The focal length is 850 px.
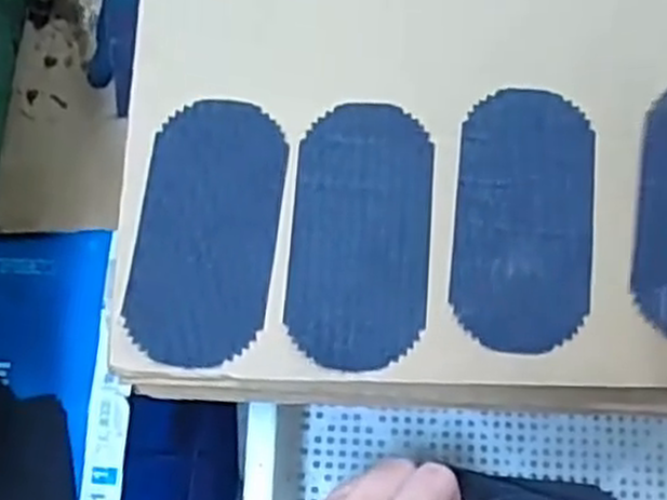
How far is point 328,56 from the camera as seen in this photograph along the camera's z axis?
43.9 cm

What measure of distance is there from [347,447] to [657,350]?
171mm

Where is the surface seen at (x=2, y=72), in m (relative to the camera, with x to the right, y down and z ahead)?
(-0.211, -0.113, 0.547)

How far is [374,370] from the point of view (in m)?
0.400

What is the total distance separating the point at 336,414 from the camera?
1.532 ft

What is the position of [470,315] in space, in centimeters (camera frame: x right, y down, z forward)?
(6.5, 3.1, 40.2)

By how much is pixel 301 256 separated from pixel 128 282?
0.083m

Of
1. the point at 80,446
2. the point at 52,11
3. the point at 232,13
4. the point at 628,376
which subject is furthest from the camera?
the point at 52,11

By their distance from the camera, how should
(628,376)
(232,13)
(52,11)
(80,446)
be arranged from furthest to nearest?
1. (52,11)
2. (80,446)
3. (232,13)
4. (628,376)

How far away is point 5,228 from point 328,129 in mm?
239

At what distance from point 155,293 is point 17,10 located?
26.6cm

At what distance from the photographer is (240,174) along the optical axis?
0.420 meters

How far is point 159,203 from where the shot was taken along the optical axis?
416 millimetres

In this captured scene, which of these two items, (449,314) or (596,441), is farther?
(596,441)

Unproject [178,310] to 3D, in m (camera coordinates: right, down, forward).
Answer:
(-0.073, 0.028, 0.403)

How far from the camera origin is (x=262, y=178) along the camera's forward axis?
0.419m

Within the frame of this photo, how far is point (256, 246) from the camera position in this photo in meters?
0.412

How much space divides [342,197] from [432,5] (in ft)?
0.410

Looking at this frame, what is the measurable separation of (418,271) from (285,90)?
11.5 cm

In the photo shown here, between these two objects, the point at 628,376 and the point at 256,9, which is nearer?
the point at 628,376

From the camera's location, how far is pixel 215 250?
0.412 m

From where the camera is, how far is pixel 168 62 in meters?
0.433

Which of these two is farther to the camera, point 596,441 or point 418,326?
point 596,441
